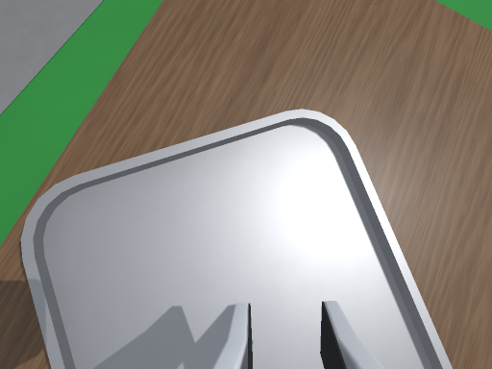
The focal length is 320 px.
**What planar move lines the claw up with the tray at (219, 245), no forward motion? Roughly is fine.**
Left by 30 millimetres, then up by 6 millimetres

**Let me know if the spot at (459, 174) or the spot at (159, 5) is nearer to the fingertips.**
The spot at (459, 174)

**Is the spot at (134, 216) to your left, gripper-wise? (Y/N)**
Y

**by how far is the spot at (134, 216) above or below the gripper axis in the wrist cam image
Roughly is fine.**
Up by 22 millimetres

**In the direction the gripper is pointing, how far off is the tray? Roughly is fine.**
55 millimetres

